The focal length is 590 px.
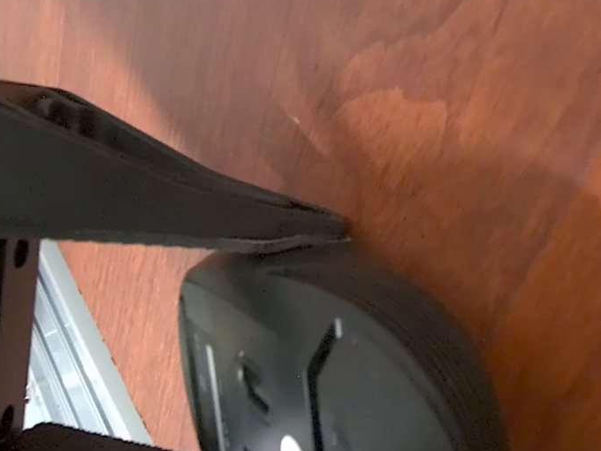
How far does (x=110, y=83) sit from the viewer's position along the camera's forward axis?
0.809 feet

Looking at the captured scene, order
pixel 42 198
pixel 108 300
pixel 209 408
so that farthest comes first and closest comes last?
pixel 108 300
pixel 209 408
pixel 42 198

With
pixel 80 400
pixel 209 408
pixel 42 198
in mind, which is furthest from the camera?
pixel 80 400

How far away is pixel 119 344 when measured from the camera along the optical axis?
0.271 meters

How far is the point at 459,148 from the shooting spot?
10.9 centimetres

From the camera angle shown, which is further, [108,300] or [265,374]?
[108,300]

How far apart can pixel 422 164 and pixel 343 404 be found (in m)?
0.048

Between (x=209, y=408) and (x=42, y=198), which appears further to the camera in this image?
(x=209, y=408)

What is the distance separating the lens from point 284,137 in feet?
0.510

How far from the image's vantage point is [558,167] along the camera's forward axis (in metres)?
0.092

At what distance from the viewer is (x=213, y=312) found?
0.122 m

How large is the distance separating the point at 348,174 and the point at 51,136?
59 millimetres

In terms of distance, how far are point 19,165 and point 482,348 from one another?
0.276ft

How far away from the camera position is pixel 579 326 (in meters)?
0.093

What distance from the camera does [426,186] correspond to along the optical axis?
0.384 feet

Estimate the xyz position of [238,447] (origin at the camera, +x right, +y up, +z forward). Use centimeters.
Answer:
(-1.0, -3.9, 12.2)

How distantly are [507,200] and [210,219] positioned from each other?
56mm

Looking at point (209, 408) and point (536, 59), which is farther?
point (209, 408)

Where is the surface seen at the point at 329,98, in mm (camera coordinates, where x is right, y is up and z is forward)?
(8, 28, 139)

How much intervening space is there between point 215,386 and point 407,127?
0.204 feet

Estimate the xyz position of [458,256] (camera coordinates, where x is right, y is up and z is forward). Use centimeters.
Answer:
(3.1, -0.5, 11.3)

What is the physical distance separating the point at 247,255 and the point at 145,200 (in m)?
0.023

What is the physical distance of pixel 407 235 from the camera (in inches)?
4.86
